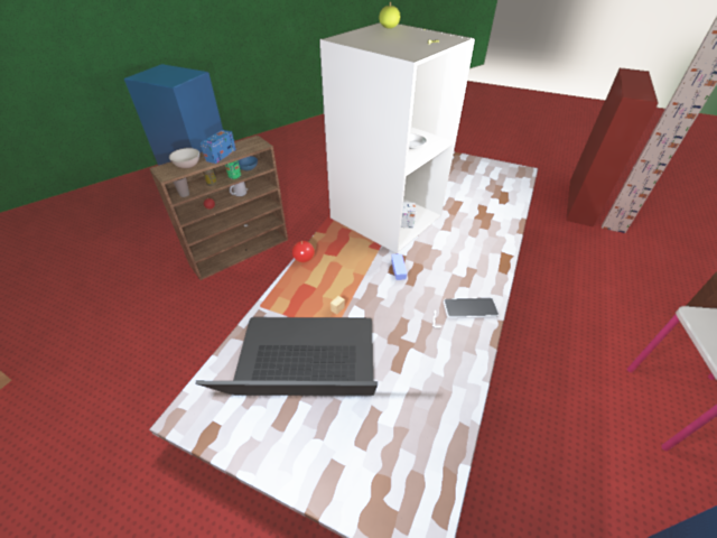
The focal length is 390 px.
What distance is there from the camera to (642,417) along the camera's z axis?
175.4cm

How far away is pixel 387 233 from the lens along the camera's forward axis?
132.7 cm

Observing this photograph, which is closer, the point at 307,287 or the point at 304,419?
the point at 304,419

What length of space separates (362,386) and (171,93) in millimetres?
2314

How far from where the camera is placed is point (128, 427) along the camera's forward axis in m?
1.717

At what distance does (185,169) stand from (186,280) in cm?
71.7

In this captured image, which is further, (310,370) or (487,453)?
(487,453)

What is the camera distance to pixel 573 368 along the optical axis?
6.355 feet

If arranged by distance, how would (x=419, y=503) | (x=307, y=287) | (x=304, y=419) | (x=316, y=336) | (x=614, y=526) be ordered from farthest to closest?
1. (x=614, y=526)
2. (x=307, y=287)
3. (x=316, y=336)
4. (x=304, y=419)
5. (x=419, y=503)

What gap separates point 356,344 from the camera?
41.71 inches

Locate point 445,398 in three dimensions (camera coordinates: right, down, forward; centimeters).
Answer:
(21.6, 32.1, 95.9)

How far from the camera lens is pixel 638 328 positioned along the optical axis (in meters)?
2.114

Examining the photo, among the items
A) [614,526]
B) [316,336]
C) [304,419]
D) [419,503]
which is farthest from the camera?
[614,526]

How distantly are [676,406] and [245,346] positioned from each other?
6.480 feet

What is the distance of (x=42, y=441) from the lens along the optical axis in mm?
1674

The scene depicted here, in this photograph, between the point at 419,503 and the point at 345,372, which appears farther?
the point at 345,372

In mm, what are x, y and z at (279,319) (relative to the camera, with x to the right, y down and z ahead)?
(-229, 148, 1121)

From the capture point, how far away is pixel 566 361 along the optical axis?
1965mm

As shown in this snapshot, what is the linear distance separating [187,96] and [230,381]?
88.47 inches

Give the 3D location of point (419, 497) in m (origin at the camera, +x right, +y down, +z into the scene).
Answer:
(0.127, 0.473, 0.801)

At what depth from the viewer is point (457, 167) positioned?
1.779m

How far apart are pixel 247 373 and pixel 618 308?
216.2cm

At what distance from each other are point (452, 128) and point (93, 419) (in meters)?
1.946
